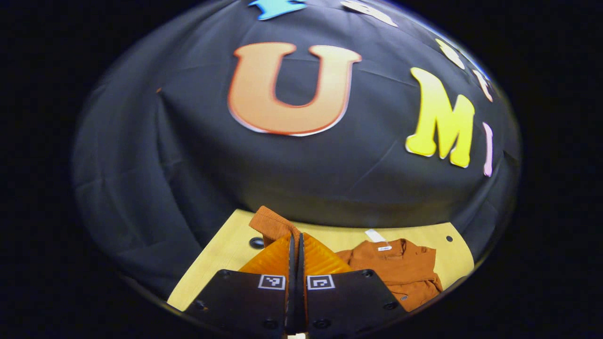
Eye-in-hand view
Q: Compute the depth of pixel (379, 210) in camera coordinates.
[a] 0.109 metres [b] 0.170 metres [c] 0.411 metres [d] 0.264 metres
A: [c]
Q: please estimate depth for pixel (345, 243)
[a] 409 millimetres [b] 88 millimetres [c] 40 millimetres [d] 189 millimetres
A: [a]
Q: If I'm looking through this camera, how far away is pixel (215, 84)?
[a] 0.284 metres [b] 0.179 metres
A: [a]
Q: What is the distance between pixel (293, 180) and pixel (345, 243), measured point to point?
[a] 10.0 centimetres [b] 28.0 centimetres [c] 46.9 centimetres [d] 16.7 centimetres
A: [b]
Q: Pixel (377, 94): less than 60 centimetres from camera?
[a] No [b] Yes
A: [b]
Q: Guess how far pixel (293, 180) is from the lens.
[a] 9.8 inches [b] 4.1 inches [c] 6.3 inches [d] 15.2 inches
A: [d]
